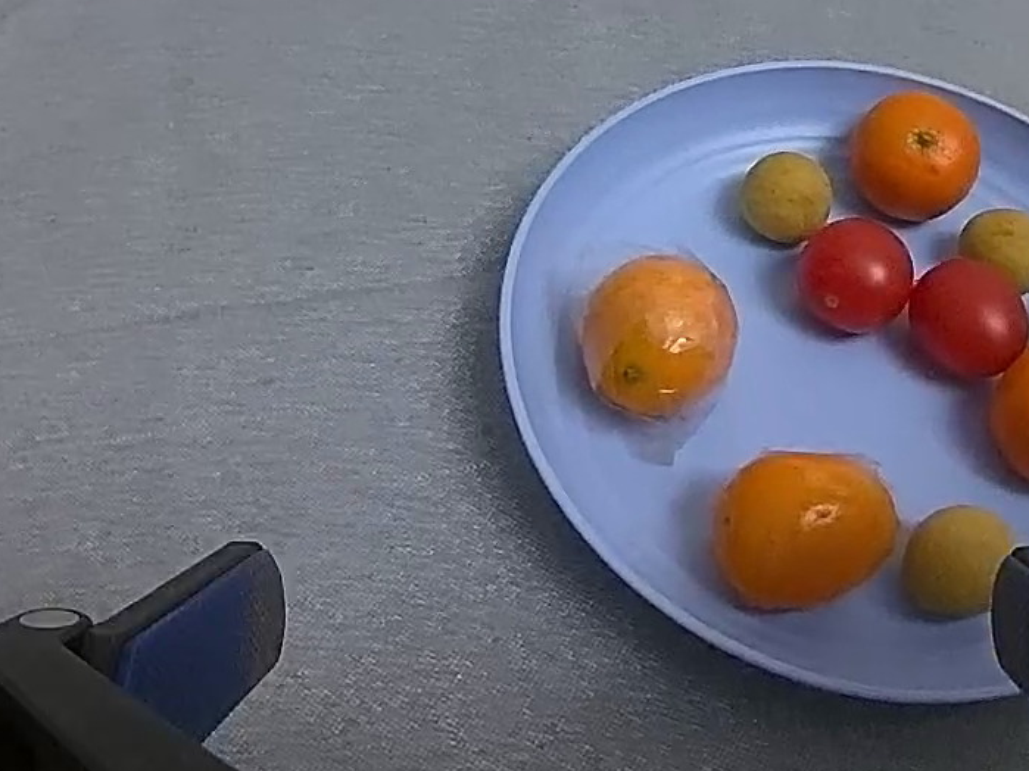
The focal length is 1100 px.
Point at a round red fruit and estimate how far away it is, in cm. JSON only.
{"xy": [850, 267], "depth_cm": 29.0}
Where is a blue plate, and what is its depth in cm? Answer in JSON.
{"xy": [654, 180], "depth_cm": 31.9}
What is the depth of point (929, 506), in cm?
27.0
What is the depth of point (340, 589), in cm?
24.5
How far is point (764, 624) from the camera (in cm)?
24.5
